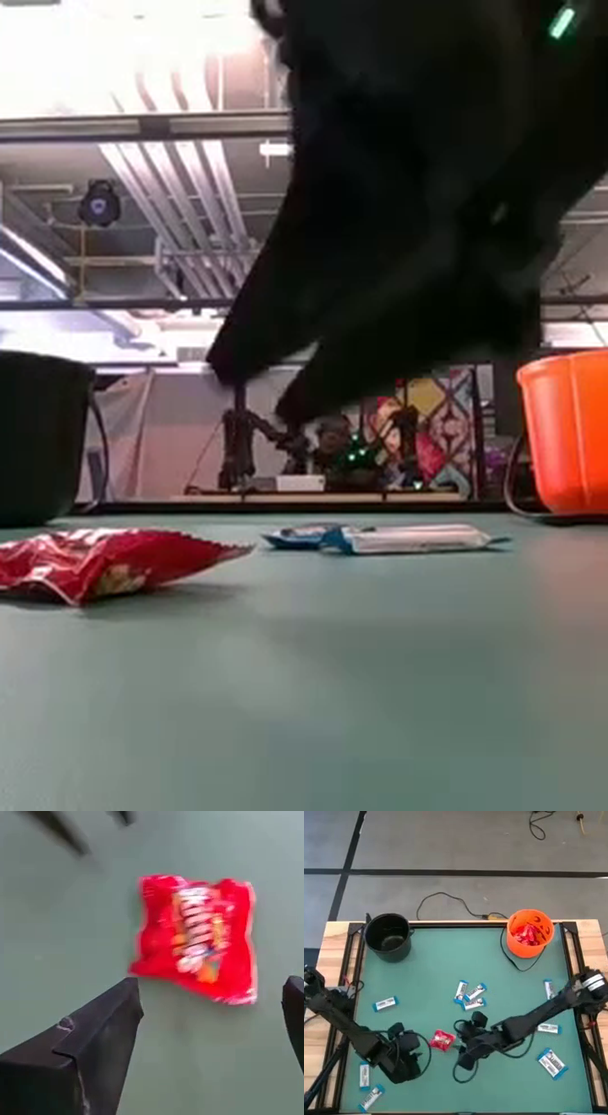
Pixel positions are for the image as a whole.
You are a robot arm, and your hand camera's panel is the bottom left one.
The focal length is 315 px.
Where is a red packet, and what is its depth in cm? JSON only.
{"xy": [197, 937], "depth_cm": 16.8}
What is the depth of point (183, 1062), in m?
0.16
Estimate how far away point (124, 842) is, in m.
0.23
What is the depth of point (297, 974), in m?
0.17
